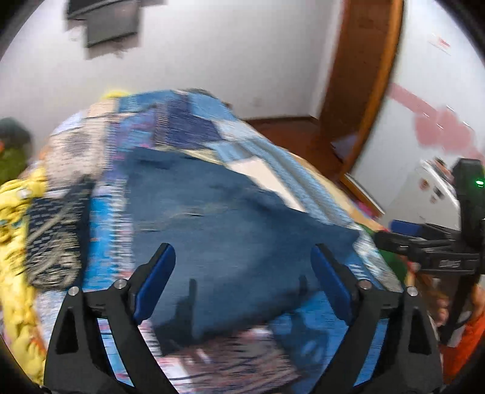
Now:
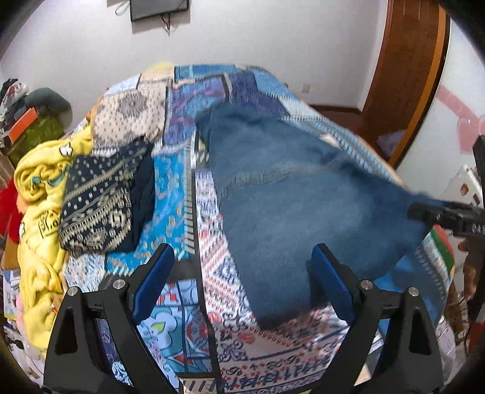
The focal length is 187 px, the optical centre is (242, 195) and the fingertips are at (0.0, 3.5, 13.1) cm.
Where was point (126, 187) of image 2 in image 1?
[74, 229]
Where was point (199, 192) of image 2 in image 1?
[122, 235]
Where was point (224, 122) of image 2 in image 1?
[136, 168]
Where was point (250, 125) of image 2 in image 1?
[156, 168]
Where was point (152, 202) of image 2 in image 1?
[87, 245]
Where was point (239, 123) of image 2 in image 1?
[146, 168]
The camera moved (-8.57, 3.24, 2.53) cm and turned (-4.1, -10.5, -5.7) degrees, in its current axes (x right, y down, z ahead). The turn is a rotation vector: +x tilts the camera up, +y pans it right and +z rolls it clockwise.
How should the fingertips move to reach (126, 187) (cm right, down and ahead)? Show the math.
Match in image 1: (74, 229)
Lens distortion: too large to triangulate
Depth by eye ≈ 28.3 cm
Right of the camera ≈ -20.5 cm
Down from the camera ≈ -1.5 cm
Offset = (right, down, depth) - fingertips = (-20.5, -1.5, 28.3) - (0.0, 3.5, 13.1) = (-20.5, -5.0, 15.2) cm
Would the fingertips close on that exact spot? no
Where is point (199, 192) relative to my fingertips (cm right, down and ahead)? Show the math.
Match in image 1: (122, 235)
Lens distortion: too large to triangulate
Depth by eye ≈ 25.9 cm
Right of the camera ≈ -6.1 cm
Down from the camera ≈ -0.5 cm
Offset = (right, down, depth) - fingertips = (-6.1, -0.5, 25.9) - (0.0, 3.5, 13.1) = (-6.1, -4.0, 12.8) cm
Would the fingertips close on that exact spot? no
